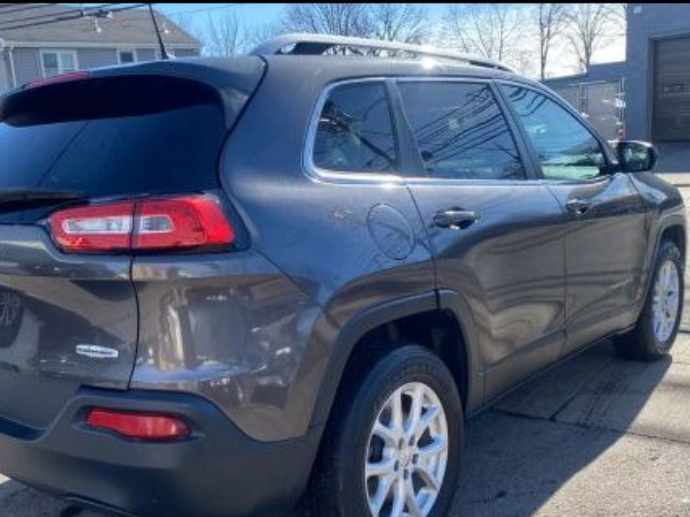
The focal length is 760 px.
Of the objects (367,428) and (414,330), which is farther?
(414,330)

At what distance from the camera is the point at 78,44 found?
35972 mm

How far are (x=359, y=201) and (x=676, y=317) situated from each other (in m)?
3.65

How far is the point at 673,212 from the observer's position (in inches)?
207

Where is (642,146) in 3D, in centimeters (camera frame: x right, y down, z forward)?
(186, -70, 496)

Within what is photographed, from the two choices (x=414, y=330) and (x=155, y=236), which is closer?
(x=155, y=236)

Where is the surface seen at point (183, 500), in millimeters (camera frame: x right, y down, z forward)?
(-478, 715, 2195)

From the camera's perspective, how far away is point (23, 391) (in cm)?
245

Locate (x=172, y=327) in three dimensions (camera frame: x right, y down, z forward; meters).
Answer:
(-0.51, 0.20, 2.19)

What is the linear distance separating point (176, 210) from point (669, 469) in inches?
105

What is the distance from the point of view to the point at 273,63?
107 inches

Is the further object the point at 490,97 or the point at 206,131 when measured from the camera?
the point at 490,97

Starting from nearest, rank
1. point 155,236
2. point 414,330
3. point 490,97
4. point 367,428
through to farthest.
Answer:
point 155,236 → point 367,428 → point 414,330 → point 490,97

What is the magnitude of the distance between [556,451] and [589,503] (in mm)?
545

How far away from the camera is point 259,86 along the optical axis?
8.47 feet

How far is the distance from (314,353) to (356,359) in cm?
35

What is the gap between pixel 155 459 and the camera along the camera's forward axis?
84.6 inches

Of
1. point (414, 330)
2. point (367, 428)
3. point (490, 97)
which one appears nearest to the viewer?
point (367, 428)

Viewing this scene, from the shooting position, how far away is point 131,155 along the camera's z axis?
7.81ft

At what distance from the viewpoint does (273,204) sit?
238cm

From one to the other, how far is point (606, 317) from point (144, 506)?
306 centimetres

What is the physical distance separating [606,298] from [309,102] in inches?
96.3

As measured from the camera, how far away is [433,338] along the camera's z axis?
3191 millimetres
